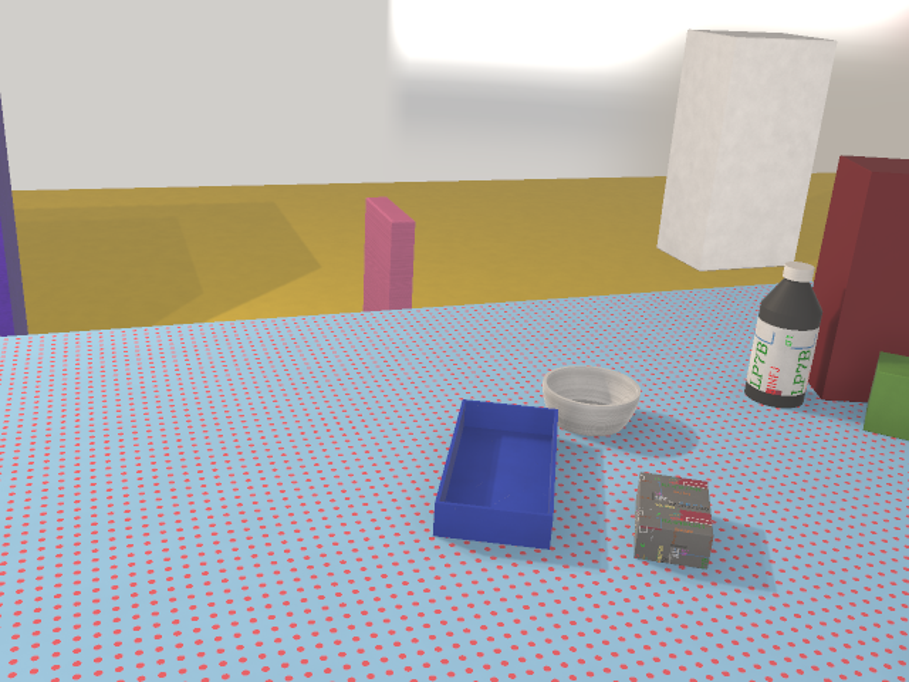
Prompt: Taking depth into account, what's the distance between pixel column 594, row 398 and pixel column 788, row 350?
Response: 211 millimeters.

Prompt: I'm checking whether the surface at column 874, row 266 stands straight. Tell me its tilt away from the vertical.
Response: 0 deg.

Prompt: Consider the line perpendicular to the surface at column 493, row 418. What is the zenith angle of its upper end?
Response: 90 deg.

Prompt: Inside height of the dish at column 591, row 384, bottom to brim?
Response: 34 millimeters.

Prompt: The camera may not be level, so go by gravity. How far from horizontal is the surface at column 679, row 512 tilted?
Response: 0 deg.

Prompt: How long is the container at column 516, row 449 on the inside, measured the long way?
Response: 190 millimeters.

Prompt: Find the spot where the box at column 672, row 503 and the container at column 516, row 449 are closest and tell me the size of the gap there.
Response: 66 millimeters.

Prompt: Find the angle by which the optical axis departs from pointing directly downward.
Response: 68 deg.

